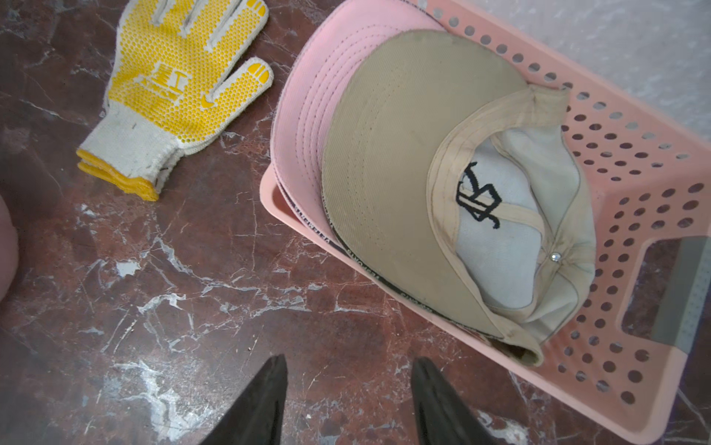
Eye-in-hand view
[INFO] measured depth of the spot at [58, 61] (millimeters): 258
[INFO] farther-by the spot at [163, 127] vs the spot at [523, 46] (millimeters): 35
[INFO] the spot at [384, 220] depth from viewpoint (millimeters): 156
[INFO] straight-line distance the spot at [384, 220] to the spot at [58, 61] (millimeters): 371
